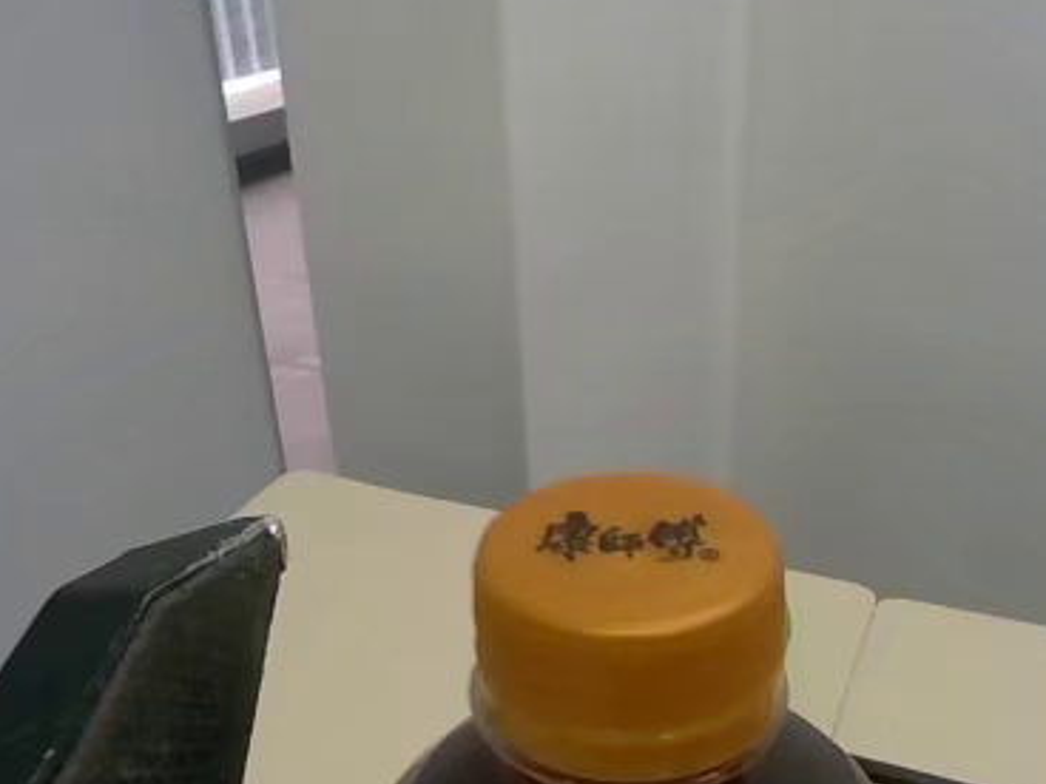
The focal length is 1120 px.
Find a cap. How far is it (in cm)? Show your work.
Pixel: (629, 586)
Endpoints: (476, 634), (788, 634)
Size in pixels = 788 - 476 = 312 px
Physical size ~ 2.4 cm
Distance from the camera = focal length * physical size / size in pixels = 1120 * 2.4 / 312 = 8.6 cm
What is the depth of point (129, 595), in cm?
7.6
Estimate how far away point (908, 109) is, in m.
0.785
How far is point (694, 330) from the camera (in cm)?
89.9
